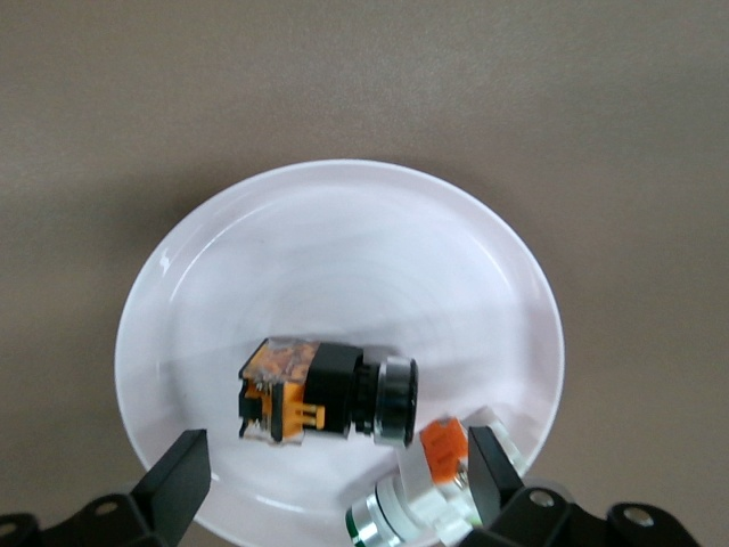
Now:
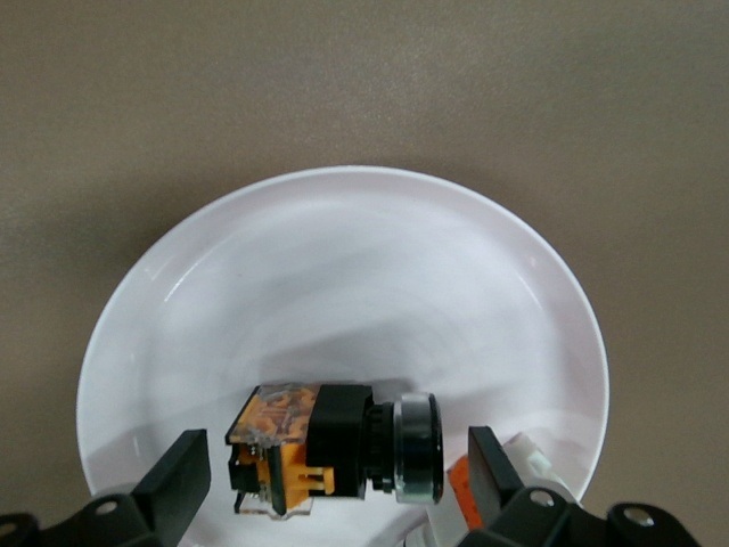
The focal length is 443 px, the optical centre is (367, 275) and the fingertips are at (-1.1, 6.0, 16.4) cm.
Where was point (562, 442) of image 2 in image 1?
[519, 416]
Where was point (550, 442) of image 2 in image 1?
[510, 415]
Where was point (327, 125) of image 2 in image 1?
[350, 124]
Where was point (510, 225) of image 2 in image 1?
[495, 225]
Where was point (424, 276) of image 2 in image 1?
[417, 260]
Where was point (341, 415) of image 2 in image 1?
[336, 367]
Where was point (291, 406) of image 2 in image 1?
[294, 356]
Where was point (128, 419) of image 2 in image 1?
[157, 355]
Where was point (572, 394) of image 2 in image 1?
[532, 377]
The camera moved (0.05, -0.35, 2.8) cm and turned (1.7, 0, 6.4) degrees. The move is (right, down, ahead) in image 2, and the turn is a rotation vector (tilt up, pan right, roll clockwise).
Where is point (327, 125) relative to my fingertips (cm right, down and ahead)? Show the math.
In image 1: (350, 124)
Lens distortion: small
Without the rotation = (350, 124) rotated by (-1.7, 0, -6.4) degrees = (334, 141)
Shift in y = 141 - 125 = 16 px
Pixels from centre = 141 - 275 = -134 px
Depth = (focal length × move down - pixels from centre × move ahead) / shift = (443 × (-0.35) - (-134) × 2.8) / 16 = (-155.05 - (-375.2)) / 16 = 220.15 / 16 = 13.8 cm
Right of the camera = (x - centre x) × depth / focal length = (327 - 367) × 13.8 / 443 = -1.2 cm
Down from the camera = (y - centre y) × depth / focal length = (125 - 275) × 13.8 / 443 = -4.7 cm
From the fingertips = (right, down, depth) - fingertips = (-1.2, -4.7, 13.8) - (-1.1, 6.0, 16.4) = (-0.1, -10.7, -2.6) cm
Between the fingers? no
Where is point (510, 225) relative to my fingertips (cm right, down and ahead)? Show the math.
In image 1: (495, 225)
Lens distortion: small
Without the rotation = (495, 225) rotated by (-1.7, 0, -6.4) degrees = (489, 224)
Shift in x = 489 - 510 = -21 px
Pixels from centre = 489 - 367 = 122 px
Depth = (focal length × move right - pixels from centre × move ahead) / shift = (443 × 0.05 - 122 × 2.8) / (-21) = (22.15 - 341.6) / (-21) = -319.45 / (-21) = 15.2 cm
Right of the camera = (x - centre x) × depth / focal length = (510 - 367) × 15.2 / 443 = 4.9 cm
Down from the camera = (y - centre y) × depth / focal length = (225 - 275) × 15.2 / 443 = -1.7 cm
From the fingertips = (right, down, depth) - fingertips = (4.9, -1.7, 15.2) - (-1.1, 6.0, 16.4) = (6.0, -7.7, -1.2) cm
Between the fingers? no
